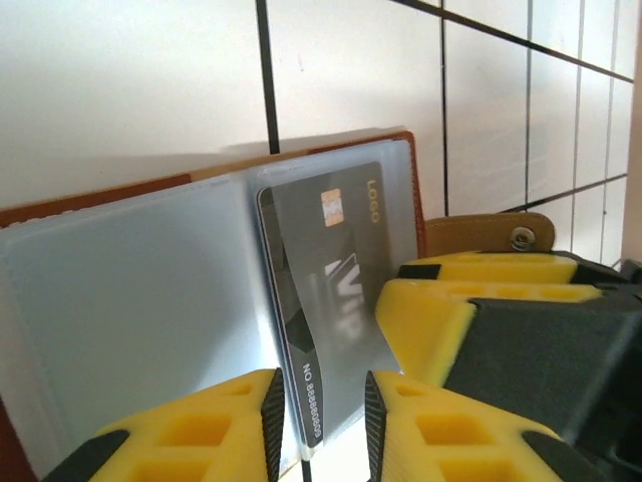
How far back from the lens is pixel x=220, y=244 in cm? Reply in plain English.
Roughly 10.7 cm.

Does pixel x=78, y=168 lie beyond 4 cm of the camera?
Yes.

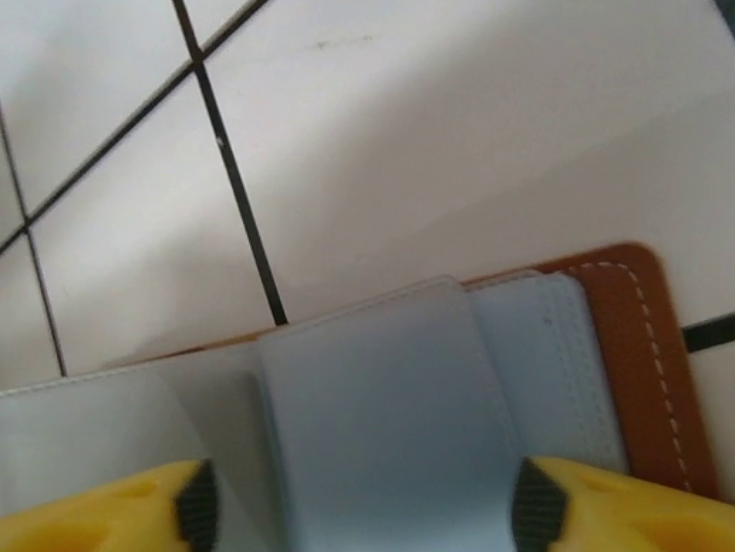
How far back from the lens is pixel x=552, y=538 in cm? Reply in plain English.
Roughly 8.3 cm.

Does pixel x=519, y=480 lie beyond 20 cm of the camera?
No.

